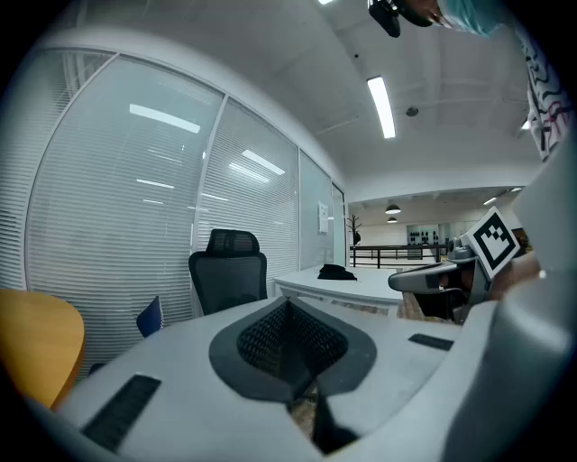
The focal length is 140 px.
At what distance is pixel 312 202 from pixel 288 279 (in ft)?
3.826

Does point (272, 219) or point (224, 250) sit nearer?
point (224, 250)

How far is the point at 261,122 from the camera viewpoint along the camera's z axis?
121.1cm

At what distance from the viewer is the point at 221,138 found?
0.877m

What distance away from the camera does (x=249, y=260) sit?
2.982 ft

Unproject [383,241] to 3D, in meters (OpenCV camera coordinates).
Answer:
(3.527, 0.375, 4.404)

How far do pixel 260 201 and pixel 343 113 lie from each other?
248.5cm

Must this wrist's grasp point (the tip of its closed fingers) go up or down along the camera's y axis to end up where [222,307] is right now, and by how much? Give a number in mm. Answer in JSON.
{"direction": "down", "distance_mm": 376}

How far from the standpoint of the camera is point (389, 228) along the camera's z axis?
4.328 m

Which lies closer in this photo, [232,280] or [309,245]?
[232,280]

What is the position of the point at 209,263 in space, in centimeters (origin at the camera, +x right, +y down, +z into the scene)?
(-45.0, 18.5, 71.7)

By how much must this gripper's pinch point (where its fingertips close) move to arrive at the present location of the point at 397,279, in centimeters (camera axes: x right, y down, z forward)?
(14.5, 1.4, 4.5)

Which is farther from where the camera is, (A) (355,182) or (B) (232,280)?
(A) (355,182)

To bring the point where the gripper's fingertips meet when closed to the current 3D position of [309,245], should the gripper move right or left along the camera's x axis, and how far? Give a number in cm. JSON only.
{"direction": "right", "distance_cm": 28.3}

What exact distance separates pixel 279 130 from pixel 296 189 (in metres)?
0.745

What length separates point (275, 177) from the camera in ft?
4.398

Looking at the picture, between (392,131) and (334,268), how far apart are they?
2415 millimetres

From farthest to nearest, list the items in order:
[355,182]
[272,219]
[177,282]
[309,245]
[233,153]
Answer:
[355,182], [309,245], [272,219], [233,153], [177,282]

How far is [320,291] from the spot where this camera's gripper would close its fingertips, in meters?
0.913

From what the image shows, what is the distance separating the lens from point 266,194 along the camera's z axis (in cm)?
122.9

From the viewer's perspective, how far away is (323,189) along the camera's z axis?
7.456 ft

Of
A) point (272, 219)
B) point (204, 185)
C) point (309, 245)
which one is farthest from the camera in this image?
point (309, 245)

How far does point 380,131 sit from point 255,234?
331.5 centimetres

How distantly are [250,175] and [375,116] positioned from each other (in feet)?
8.898

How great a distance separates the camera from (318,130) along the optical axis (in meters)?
2.310

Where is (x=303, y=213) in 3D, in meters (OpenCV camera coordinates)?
(0.200, -0.225, 1.700)

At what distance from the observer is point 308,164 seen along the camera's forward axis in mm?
1935
